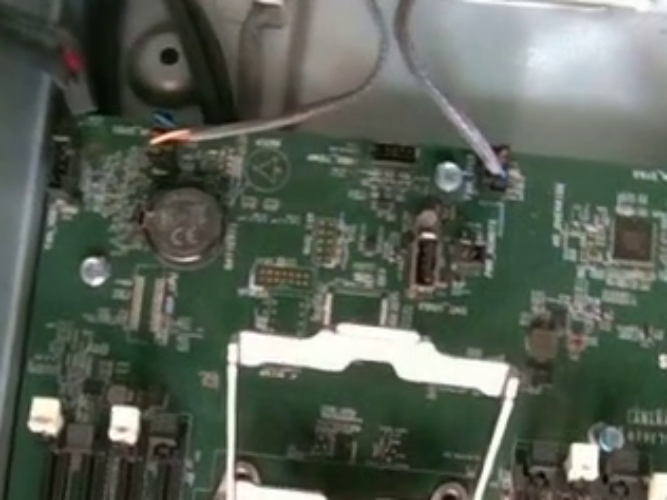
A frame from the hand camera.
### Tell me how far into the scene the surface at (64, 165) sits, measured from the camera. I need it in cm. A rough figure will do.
The distance between the lens and the surface at (64, 165) is 23 cm.

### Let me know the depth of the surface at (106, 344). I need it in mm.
The z-distance from the camera to the surface at (106, 344) is 225 mm.

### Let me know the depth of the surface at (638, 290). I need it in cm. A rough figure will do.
The surface at (638, 290) appears at a camera distance of 23 cm.

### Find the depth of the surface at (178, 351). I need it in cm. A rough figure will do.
Looking through the camera, the surface at (178, 351) is about 23 cm away.

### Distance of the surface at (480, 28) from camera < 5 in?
no

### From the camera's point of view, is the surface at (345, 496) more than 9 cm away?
yes

